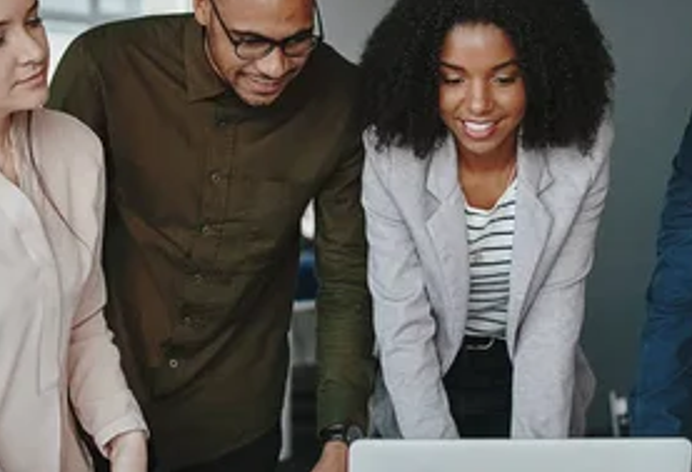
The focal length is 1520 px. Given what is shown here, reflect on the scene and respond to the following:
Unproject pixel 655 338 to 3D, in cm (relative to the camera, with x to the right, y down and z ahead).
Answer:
(46, 15, 222)

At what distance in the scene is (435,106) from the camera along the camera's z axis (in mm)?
2401

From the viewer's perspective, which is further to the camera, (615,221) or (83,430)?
(615,221)

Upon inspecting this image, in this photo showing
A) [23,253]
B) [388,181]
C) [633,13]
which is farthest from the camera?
[633,13]

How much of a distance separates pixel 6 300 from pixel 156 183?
53cm

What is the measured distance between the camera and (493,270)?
2.44m

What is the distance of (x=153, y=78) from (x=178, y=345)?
0.43 metres

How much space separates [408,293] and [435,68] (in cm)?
35

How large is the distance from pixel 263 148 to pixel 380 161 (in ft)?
0.64

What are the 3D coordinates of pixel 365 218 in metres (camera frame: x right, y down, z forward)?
(0.03, -0.03, 2.48)

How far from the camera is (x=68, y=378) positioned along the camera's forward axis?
218 cm

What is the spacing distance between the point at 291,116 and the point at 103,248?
1.21 ft

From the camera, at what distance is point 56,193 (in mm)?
2108

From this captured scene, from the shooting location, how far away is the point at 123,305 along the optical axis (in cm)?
245

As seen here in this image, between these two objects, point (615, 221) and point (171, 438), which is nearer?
point (171, 438)

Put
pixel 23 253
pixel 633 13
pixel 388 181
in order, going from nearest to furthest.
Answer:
pixel 23 253
pixel 388 181
pixel 633 13

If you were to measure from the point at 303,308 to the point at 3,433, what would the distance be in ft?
13.9

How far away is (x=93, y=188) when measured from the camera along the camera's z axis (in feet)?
7.03

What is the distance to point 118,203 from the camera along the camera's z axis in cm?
245

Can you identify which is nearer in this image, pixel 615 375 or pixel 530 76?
pixel 530 76

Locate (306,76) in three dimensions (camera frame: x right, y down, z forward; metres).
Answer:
(-0.07, -0.26, 2.52)

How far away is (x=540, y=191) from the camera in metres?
2.39

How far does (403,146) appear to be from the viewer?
2400 millimetres
